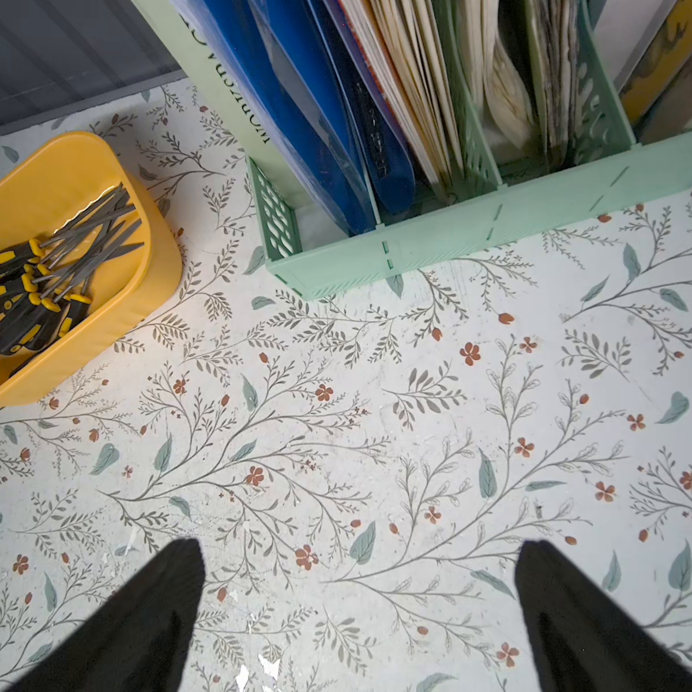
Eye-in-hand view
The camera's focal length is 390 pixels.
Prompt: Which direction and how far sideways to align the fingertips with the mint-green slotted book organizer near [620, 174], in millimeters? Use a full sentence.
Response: To line the gripper up with the mint-green slotted book organizer near [620, 174], it needs to move 167 millimeters right.

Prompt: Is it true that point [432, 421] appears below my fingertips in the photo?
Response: No.

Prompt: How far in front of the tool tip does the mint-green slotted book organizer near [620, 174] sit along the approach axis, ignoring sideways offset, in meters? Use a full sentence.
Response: Along the tool axis, the mint-green slotted book organizer near [620, 174] sits beyond the tool tip by 0.211 meters.

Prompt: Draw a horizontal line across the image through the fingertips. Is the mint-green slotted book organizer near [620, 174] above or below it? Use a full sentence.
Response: In the image, the mint-green slotted book organizer near [620, 174] is above the fingertips.

